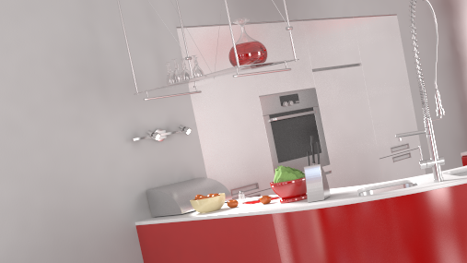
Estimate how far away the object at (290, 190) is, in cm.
439.2
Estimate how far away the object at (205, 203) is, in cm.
470.8
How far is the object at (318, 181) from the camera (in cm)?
418.2
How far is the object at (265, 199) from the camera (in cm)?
477.0
